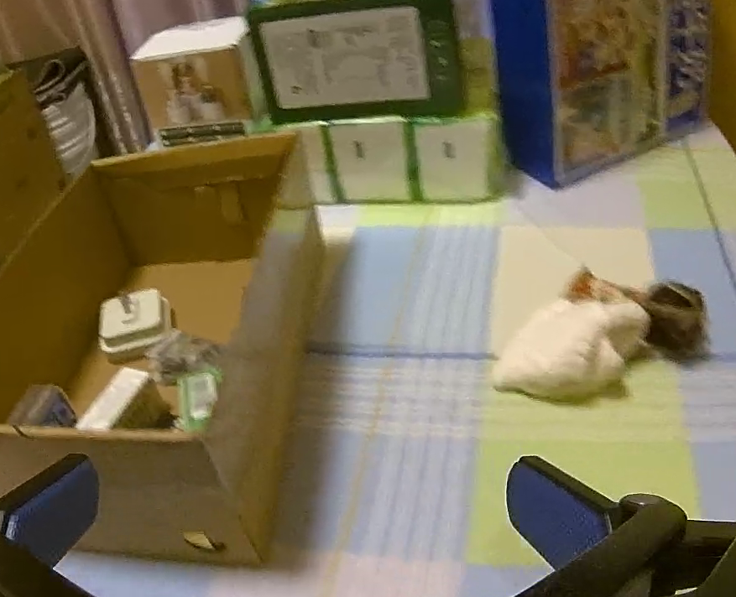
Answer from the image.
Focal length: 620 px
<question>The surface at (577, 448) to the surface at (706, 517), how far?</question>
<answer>Around 4.0 inches.</answer>
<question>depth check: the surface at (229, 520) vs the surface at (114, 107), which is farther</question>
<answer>The surface at (114, 107).</answer>
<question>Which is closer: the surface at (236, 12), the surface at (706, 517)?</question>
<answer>The surface at (706, 517).</answer>
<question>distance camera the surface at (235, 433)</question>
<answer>Around 12.5 inches.</answer>
